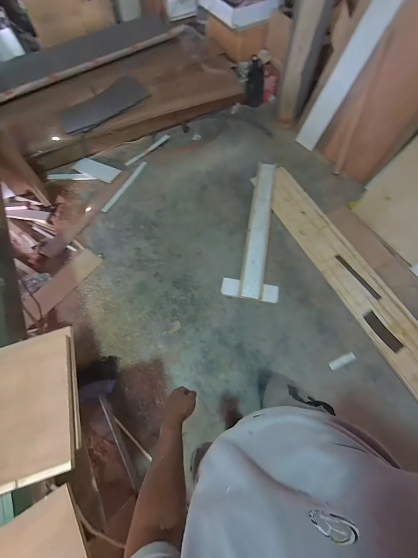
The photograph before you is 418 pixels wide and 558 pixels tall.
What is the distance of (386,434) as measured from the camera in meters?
1.293

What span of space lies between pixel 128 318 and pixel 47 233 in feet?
3.113

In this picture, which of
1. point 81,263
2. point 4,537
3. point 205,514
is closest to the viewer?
point 205,514

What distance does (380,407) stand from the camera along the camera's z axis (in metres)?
1.373

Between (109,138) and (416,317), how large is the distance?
283.4 cm

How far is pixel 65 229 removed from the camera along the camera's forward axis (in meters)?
1.834

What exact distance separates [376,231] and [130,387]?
1880 millimetres

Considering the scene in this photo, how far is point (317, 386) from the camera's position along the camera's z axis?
1.376 metres

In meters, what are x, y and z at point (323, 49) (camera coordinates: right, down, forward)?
(0.882, -1.769, 1.904)

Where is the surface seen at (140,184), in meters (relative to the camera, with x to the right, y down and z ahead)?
(-0.570, -0.789, 2.063)

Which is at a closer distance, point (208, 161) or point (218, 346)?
point (218, 346)

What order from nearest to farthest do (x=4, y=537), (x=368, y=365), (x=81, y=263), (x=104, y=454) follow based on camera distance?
1. (x=4, y=537)
2. (x=104, y=454)
3. (x=368, y=365)
4. (x=81, y=263)

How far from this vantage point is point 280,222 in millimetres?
1838

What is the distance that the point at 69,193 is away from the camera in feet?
6.774

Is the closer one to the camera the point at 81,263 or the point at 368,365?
the point at 368,365

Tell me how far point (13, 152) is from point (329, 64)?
8.476 ft

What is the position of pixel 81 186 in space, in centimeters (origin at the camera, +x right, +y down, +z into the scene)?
(-109.0, -79.0, 211.6)

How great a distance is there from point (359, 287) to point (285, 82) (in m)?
1.806

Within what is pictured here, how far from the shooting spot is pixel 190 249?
1740 mm

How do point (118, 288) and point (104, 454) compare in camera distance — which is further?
point (118, 288)

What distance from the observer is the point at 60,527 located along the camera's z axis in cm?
47.9

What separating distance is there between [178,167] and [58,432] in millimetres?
2101

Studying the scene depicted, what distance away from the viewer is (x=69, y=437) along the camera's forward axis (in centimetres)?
50.3
